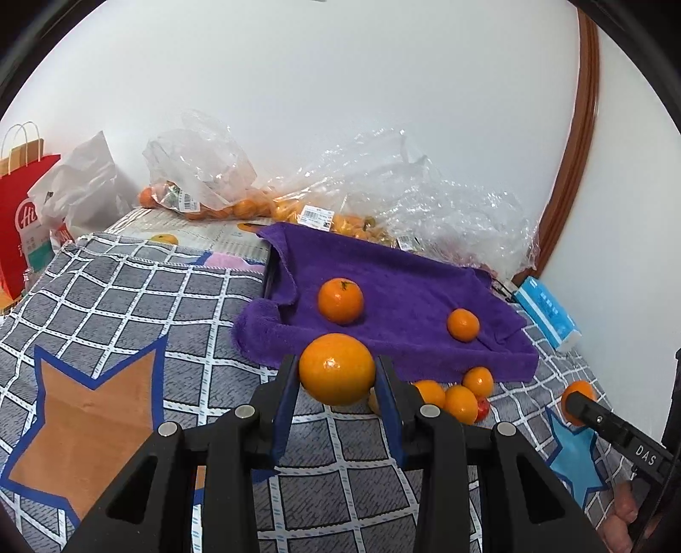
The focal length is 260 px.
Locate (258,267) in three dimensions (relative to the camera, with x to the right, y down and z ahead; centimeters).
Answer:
(-8.9, -3.2, 29.1)

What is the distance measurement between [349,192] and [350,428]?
376 mm

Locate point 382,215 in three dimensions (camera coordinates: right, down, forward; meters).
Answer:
(0.083, -0.144, 0.450)

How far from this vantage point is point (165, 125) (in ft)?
1.16

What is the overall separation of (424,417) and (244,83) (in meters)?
0.55

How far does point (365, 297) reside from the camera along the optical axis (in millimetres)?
297

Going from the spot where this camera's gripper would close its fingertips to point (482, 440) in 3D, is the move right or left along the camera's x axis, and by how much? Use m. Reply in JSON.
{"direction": "right", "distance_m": 0.048}

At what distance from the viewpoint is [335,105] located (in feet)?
1.29

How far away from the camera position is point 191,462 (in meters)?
0.06

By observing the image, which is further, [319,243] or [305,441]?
[319,243]

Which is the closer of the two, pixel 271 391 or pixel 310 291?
pixel 271 391

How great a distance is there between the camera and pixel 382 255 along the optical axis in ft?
1.22

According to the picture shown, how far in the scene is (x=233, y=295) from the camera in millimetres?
231

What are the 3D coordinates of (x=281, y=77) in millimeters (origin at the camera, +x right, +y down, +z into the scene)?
(-102, -401, 348)

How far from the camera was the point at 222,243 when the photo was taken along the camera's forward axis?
317mm

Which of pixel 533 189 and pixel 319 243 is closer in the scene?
pixel 319 243

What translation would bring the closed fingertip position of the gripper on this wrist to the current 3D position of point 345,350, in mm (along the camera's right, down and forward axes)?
(4, -11, -20)

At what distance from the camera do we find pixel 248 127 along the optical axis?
1.299 ft

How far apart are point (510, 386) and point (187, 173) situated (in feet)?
1.51

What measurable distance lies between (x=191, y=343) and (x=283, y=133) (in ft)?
1.37

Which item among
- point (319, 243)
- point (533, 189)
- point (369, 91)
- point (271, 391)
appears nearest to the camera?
point (271, 391)

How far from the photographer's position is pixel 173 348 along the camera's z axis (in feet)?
0.53

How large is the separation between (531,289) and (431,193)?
0.906 feet

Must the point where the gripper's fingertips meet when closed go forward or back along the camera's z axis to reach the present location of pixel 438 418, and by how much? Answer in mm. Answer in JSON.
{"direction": "back", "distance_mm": 58}

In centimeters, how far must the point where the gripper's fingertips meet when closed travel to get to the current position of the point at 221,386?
8.3

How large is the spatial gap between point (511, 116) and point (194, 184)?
0.68 meters

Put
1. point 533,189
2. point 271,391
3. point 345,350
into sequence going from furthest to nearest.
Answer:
point 533,189 → point 345,350 → point 271,391
